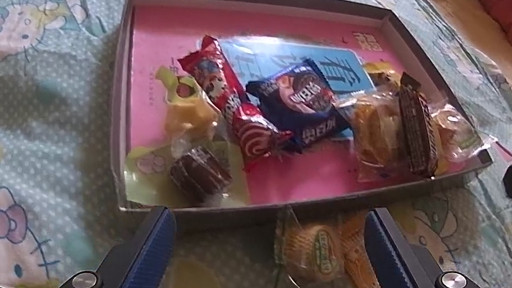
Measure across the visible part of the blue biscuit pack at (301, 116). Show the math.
Real size: about 5.8 cm
Edges: (279, 71), (314, 142)
Size in pixels = sqrt((314 - 279)^2 + (142 - 71)^2) = 79 px
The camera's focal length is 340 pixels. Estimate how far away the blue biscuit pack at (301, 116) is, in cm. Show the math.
Depth = focal length * real size / size in pixels = 340 * 5.8 / 79 = 25.0 cm
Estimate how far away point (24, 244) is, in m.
0.139
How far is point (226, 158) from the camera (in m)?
0.213
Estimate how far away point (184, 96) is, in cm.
21.7
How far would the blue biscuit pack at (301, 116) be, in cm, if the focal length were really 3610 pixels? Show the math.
Depth = focal length * real size / size in pixels = 3610 * 5.8 / 79 = 265.0 cm
